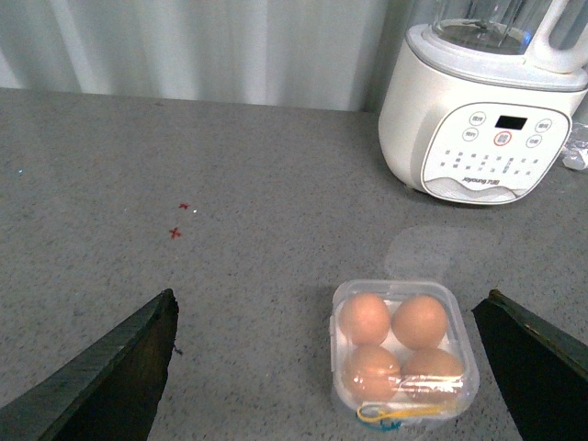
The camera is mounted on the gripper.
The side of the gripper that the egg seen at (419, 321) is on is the right.
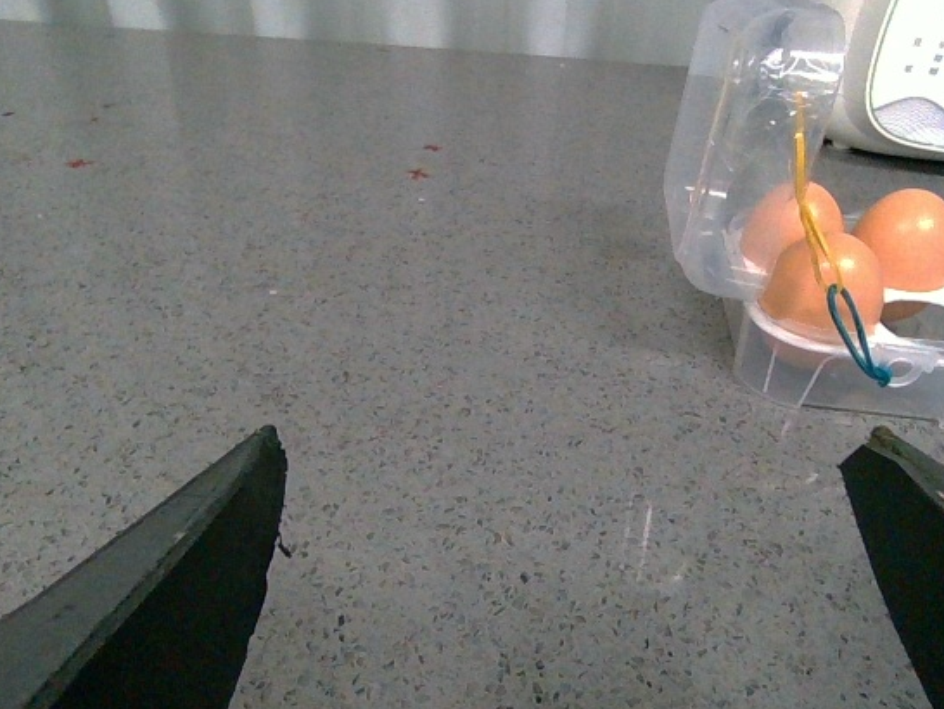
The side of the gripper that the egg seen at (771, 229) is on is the right.
